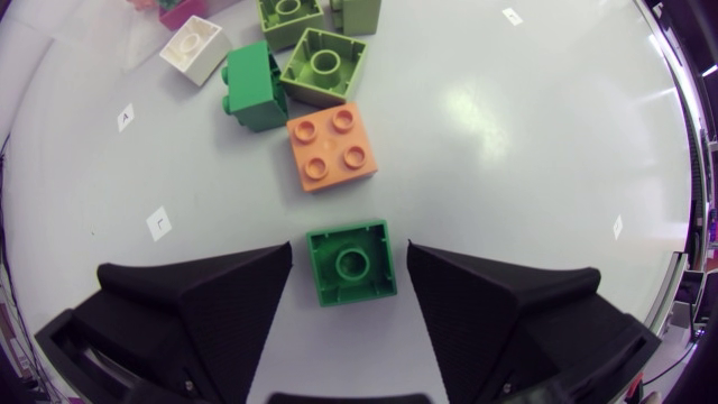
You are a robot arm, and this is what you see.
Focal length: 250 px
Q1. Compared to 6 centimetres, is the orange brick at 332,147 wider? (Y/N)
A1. N

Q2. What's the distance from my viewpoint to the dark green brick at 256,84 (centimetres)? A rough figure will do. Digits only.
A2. 9

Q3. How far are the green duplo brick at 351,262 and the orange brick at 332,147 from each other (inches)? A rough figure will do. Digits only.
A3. 2

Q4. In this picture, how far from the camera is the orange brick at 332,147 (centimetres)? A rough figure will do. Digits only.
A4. 10

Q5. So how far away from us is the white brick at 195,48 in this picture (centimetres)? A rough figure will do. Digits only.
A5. 11

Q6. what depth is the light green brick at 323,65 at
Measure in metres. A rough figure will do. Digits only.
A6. 0.11

